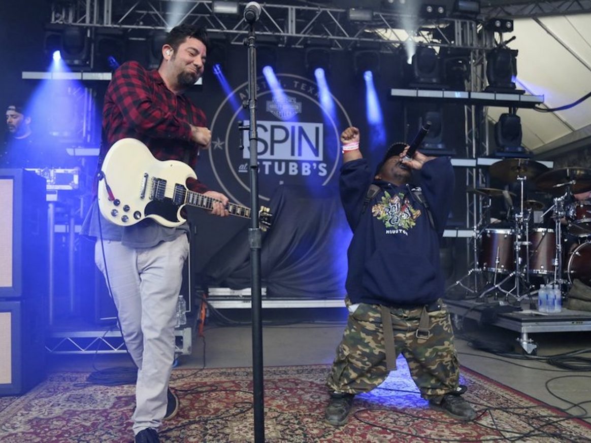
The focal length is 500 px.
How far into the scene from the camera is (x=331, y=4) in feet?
24.5

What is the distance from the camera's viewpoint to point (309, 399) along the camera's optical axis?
2832mm

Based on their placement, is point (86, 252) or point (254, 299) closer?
point (254, 299)

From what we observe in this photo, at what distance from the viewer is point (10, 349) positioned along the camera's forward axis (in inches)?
116

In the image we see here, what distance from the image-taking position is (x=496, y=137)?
6905mm

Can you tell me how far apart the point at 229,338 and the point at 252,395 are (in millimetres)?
1931

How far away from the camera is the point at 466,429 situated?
2.39 meters

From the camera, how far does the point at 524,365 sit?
3719 mm

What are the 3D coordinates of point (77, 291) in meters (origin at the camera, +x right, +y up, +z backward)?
(-1.84, -0.59, -4.26)

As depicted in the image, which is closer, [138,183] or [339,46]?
[138,183]

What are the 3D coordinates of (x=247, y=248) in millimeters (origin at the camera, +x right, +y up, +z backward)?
(-554, -313, -5771)

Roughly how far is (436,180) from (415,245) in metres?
0.37

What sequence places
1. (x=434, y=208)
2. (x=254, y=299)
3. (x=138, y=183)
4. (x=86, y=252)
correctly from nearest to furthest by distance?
(x=254, y=299)
(x=138, y=183)
(x=434, y=208)
(x=86, y=252)

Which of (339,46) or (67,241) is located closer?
(67,241)

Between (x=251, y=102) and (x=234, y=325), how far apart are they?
4069mm

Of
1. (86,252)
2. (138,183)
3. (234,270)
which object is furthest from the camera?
(234,270)

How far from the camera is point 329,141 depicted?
7526 millimetres

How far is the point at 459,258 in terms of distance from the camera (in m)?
7.48

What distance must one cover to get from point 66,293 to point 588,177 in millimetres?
5323

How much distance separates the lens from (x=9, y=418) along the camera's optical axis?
2532mm

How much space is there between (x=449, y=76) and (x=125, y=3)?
479 cm

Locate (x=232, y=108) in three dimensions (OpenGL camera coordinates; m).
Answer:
(-0.93, 1.67, -7.43)

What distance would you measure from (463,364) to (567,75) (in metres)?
6.83
